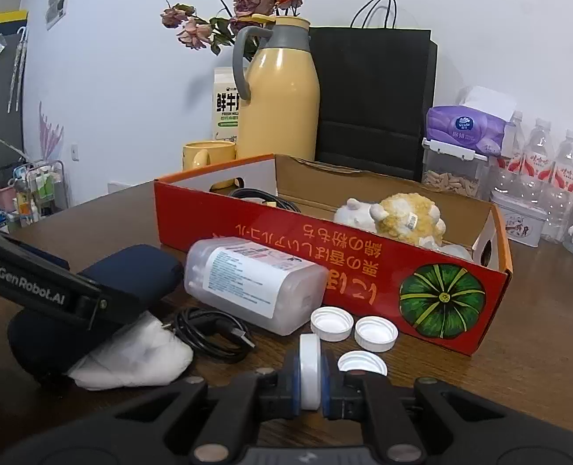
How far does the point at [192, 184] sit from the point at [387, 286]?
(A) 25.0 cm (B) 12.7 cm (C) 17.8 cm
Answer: A
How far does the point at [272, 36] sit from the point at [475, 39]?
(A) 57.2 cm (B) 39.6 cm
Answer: B
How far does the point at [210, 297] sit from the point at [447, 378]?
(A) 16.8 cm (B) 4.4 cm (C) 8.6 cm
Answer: A
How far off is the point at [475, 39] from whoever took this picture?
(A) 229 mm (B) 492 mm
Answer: B
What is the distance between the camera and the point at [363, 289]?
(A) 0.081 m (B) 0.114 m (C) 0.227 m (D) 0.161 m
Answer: C
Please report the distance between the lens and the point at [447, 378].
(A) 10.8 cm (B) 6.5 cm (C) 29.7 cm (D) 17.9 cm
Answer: D
